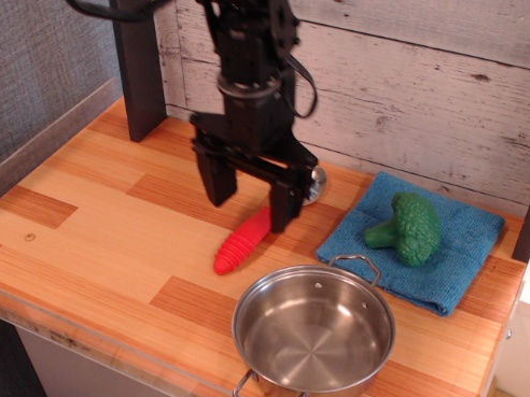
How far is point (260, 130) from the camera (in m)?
0.418
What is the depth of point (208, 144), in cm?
45.9
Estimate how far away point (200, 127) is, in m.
0.452
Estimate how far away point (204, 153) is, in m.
0.457
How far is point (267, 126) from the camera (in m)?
0.424
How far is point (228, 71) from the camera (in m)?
0.397
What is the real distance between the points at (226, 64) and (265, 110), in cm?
3.8
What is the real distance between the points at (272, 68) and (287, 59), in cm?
1.1
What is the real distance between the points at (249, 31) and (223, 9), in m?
0.029
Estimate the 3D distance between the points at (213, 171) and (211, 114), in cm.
4.0
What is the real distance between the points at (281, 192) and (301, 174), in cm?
1.7
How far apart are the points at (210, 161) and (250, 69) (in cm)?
8.8
